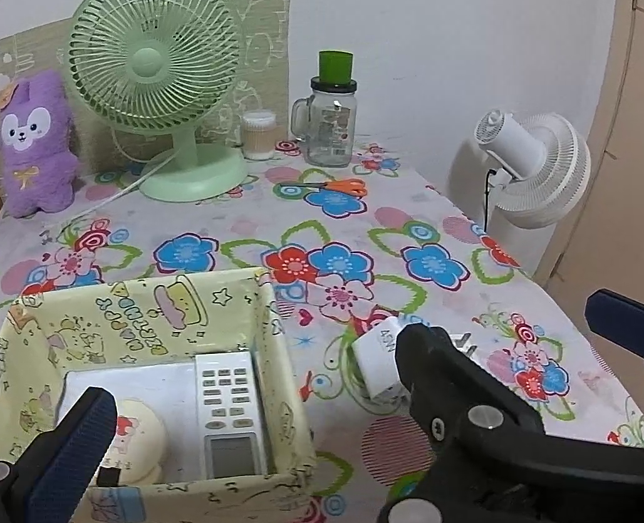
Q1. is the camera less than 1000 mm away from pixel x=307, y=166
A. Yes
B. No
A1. A

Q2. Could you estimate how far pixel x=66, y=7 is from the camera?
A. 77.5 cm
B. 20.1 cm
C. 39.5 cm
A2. C

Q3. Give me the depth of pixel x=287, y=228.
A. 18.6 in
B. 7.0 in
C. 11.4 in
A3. A

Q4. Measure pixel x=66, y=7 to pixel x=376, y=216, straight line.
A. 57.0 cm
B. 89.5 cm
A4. A

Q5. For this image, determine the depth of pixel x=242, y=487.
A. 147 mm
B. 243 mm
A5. A

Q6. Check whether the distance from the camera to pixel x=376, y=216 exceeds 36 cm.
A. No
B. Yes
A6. B

